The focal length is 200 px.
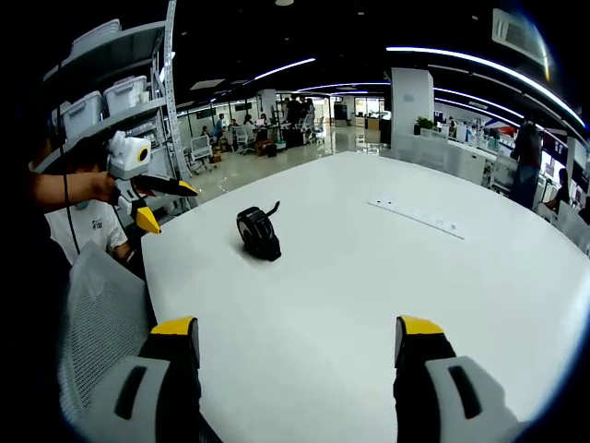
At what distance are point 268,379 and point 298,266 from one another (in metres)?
0.205

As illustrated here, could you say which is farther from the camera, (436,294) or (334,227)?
(334,227)

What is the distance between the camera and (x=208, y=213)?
0.563m

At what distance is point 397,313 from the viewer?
0.241 meters

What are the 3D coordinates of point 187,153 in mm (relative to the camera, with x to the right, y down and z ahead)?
(-2436, -1638, 3588)

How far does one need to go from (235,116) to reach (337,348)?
6.497m

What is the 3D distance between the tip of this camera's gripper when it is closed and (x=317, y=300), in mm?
166

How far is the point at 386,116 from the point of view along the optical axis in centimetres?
472.1

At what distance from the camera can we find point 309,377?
18.1cm

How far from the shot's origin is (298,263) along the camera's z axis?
35.4 cm

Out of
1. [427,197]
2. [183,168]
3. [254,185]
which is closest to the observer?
[427,197]

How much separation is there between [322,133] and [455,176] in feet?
16.717

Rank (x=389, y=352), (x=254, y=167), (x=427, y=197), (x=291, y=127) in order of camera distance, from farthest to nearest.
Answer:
(x=291, y=127) > (x=254, y=167) > (x=427, y=197) > (x=389, y=352)

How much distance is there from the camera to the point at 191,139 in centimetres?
330.3

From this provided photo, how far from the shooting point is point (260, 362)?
0.661 feet

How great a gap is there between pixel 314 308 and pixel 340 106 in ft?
20.050

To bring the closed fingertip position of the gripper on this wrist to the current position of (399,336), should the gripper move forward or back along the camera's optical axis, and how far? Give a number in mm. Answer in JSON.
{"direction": "back", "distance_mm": 37}

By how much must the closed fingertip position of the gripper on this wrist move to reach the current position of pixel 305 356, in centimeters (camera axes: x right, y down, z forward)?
(0.6, 10.0, 8.1)

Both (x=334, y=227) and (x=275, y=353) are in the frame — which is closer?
(x=275, y=353)

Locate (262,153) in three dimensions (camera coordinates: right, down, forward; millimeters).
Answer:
(-866, -1797, 4436)

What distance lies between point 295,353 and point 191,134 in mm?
6317

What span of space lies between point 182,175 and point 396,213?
3.378 ft

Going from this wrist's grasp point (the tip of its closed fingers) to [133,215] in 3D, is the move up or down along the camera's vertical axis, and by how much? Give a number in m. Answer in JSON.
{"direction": "up", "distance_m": 0.080}

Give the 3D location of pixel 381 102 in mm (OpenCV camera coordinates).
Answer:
(2525, -3794, 4646)

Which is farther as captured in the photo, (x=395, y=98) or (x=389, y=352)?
(x=395, y=98)

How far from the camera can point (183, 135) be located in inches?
182.56

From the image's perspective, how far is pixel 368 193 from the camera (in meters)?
0.588
